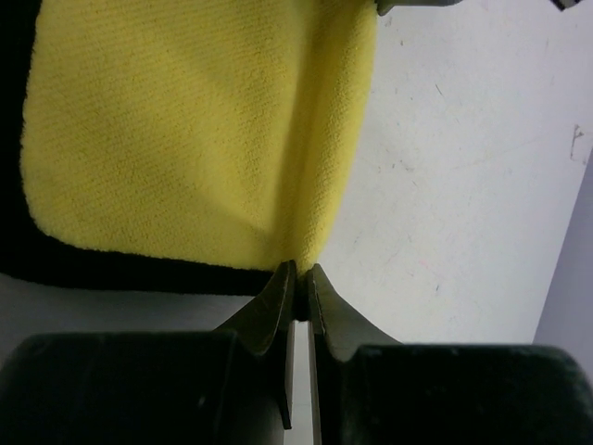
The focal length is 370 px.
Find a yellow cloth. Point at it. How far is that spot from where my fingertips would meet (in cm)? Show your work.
Where the fingertips would meet: pixel (300, 272), depth ~ 14.9 cm
Yellow cloth: pixel (192, 125), depth ~ 12.6 cm
Ahead = object depth - fingertip depth = 12.6 - 14.9 = -2.3 cm
Right of the fingertips ~ -3.7 cm
Down from the fingertips ~ -5.3 cm
Distance = sqrt(ahead**2 + right**2 + down**2) = sqrt((-2.3)**2 + (-3.7)**2 + (-5.3)**2) = 6.9 cm
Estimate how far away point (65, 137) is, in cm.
10.4
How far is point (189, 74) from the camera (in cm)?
12.4
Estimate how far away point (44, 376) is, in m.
0.032
